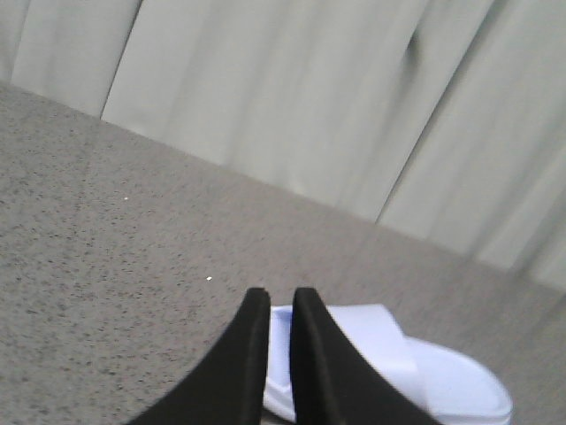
depth from camera for the point at [401, 45]
Give it in cm.
Answer:
around 58.9 cm
Give the 3D distance separating the point at [330, 214] and the point at [549, 132]. Give it in cm.
Answer:
around 35.1 cm
Range to the point at [316, 351] in cm?
Answer:
around 8.3 cm
Which is further off, the point at [381, 268] or the point at [330, 214]?
Answer:
the point at [330, 214]
Quick one: depth of the point at [332, 34] in cm?
Answer:
around 58.2 cm
How much is the distance from the point at [401, 45] to the point at [381, 268] in cm?
Answer:
around 29.8 cm
what is distance of the point at [336, 188] to the camera
Give it in cm.
Answer:
around 67.3 cm
From the camera, how far is the point at [549, 132] in cm?
Answer:
around 65.8 cm
